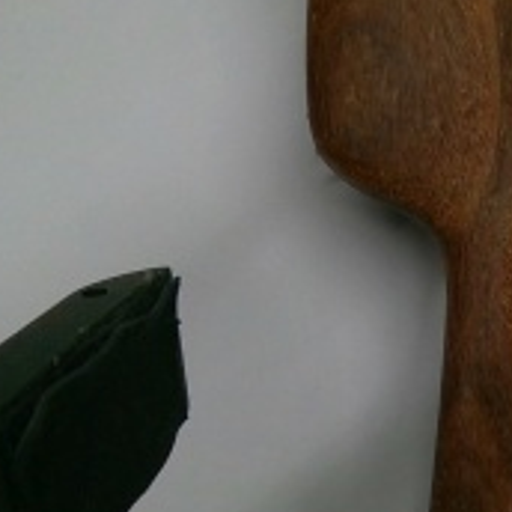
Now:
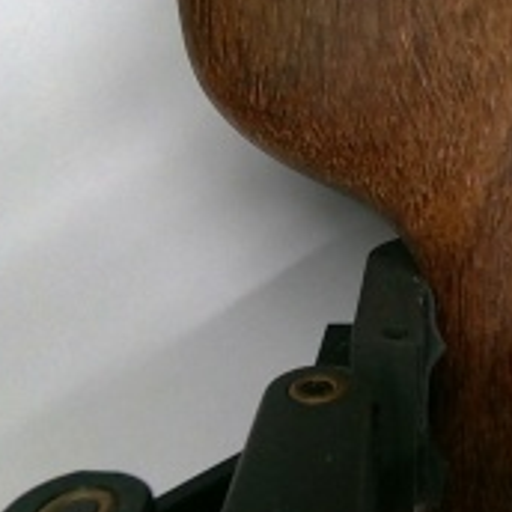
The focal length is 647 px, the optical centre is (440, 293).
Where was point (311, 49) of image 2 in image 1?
[385, 134]
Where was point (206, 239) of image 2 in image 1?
[307, 264]
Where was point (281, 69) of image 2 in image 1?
[369, 145]
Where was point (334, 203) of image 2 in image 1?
[385, 240]
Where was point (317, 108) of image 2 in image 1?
[389, 164]
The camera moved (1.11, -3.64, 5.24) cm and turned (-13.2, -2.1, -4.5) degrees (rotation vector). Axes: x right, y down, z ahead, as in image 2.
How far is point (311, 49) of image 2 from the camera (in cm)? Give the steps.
In image 1: (385, 134)
Lens distortion: small
With the camera's turn undone = (385, 134) rotated by (13.2, 2.1, 4.5) degrees = (425, -39)
Disparity in x = 425 − 311 = 114 px
Pixels from centre = 425 − 440 = -15 px
Depth = (focal length × move right − pixels from centre × move ahead) ÷ disparity = (647 × 1.11 − (-15) × 5.24) ÷ 114 = (718.17 − (-78.6)) ÷ 114 = 796.77 ÷ 114 = 7.0 cm
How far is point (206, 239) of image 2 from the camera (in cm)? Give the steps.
In image 1: (307, 264)
Lens distortion: small
With the camera's turn undone = (307, 264) rotated by (13.2, 2.1, 4.5) degrees = (336, 101)
Disparity in y = 101 − 239 = -138 px
Pixels from centre = 101 − 293 = -192 px
Depth = (focal length × move down − pixels from centre × move ahead) ÷ disparity = (647 × (-3.64) − (-192) × 5.24) ÷ (-138) = (-2355.08 − (-1006.08)) ÷ (-138) = -1349 ÷ (-138) = 9.8 cm
